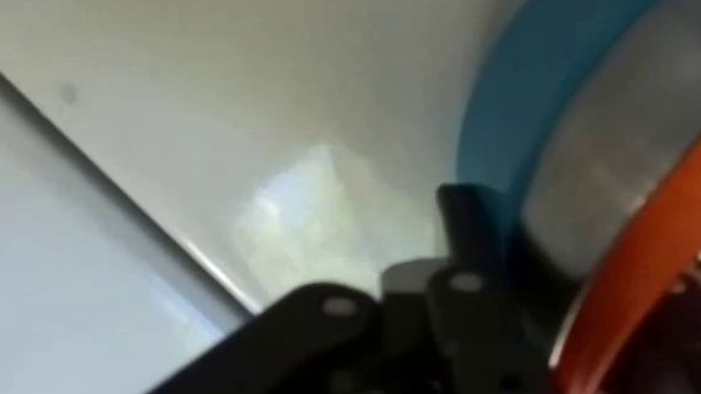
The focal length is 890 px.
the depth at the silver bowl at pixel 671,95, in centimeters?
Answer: Roughly 12.1 cm.
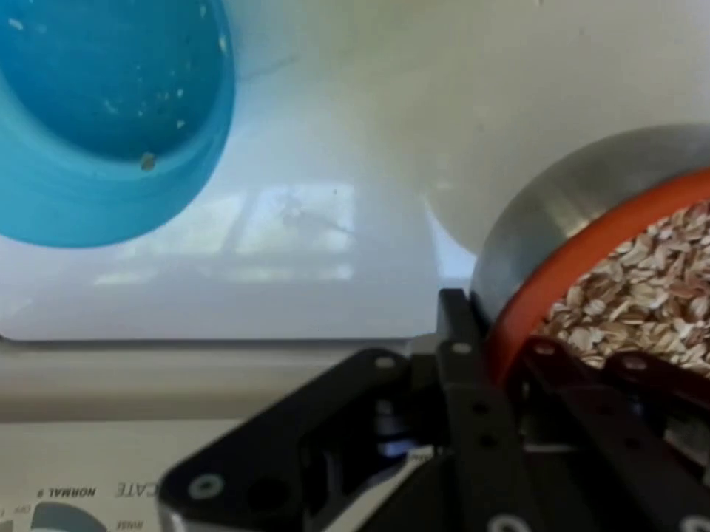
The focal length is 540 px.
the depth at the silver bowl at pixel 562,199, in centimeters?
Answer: Roughly 13.2 cm.
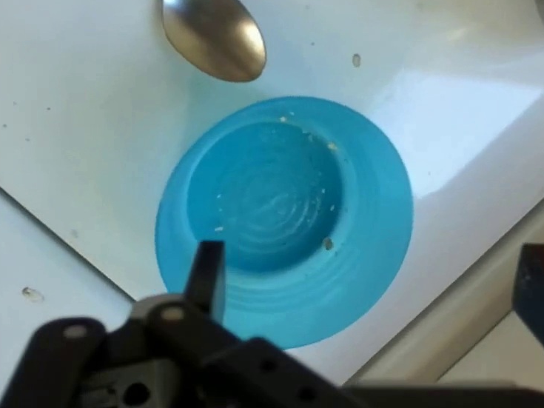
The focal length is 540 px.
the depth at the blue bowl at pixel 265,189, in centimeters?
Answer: Roughly 27.8 cm.
